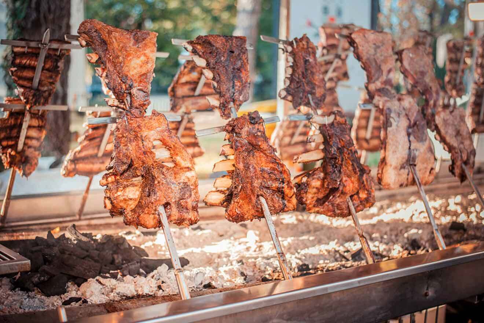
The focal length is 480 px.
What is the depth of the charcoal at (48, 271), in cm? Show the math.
Opposite edges: (40, 267), (59, 274)
Actual size ≈ 13.7 cm
Size in pixels = √((59 − 40)² + (274 − 267)²) = 20 px
Distance = focal length × actual size ÷ size in pixels = 480 × 13.7 ÷ 20 = 328.8 cm
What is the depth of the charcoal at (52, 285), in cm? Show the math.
Opposite edges: (38, 288), (68, 277)
Actual size ≈ 21.4 cm
Size in pixels = √((68 − 38)² + (288 − 277)²) = 32 px
Distance = focal length × actual size ÷ size in pixels = 480 × 21.4 ÷ 32 = 321.0 cm
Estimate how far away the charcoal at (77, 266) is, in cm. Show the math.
Opposite edges: (60, 263), (99, 272)
Actual size ≈ 28.9 cm
Size in pixels = √((99 − 60)² + (272 − 263)²) = 40 px
Distance = focal length × actual size ÷ size in pixels = 480 × 28.9 ÷ 40 = 346.8 cm
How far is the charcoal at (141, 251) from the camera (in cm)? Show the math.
Opposite edges: (133, 246), (147, 257)
Actual size ≈ 14.6 cm
Size in pixels = √((147 − 133)² + (257 − 246)²) = 18 px
Distance = focal length × actual size ÷ size in pixels = 480 × 14.6 ÷ 18 = 389.3 cm
